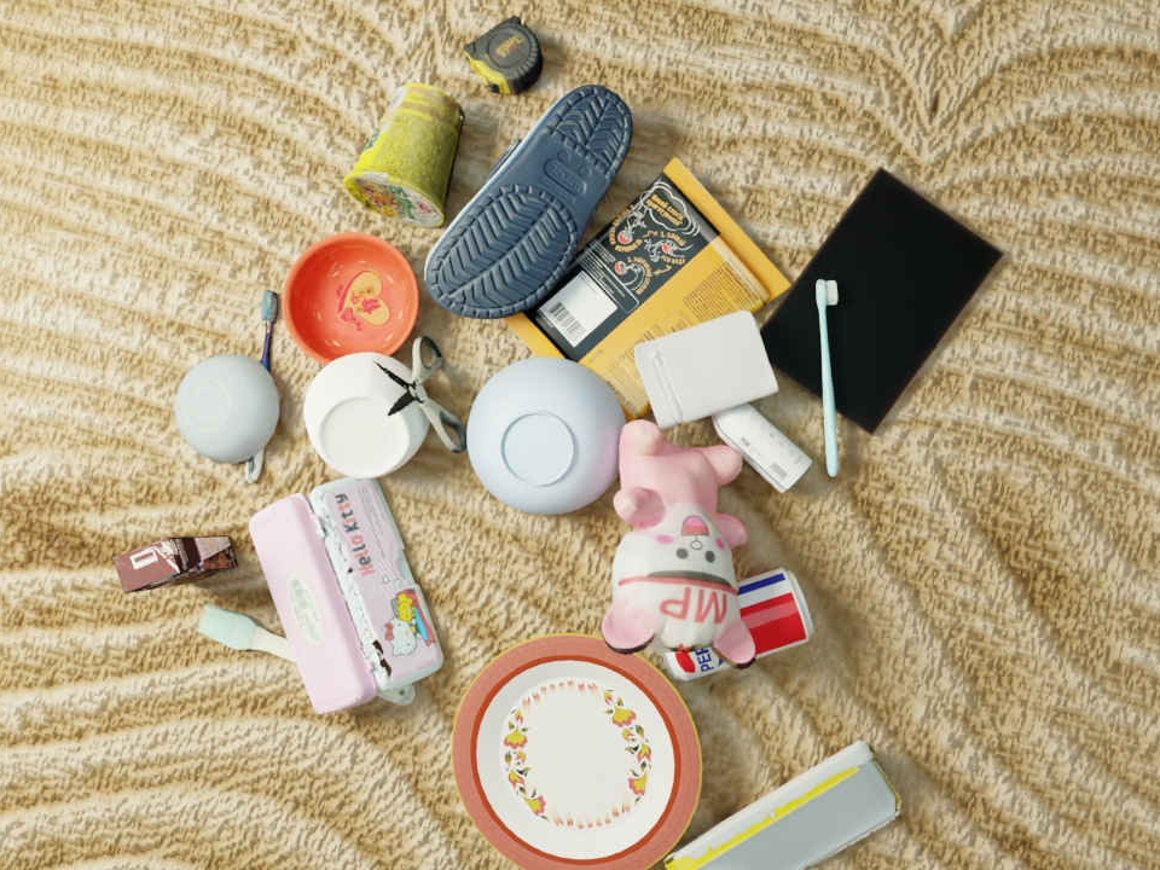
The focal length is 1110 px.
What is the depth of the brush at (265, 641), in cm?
105.0
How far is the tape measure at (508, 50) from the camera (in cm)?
106.2
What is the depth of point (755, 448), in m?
0.994
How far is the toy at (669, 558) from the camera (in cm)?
95.0
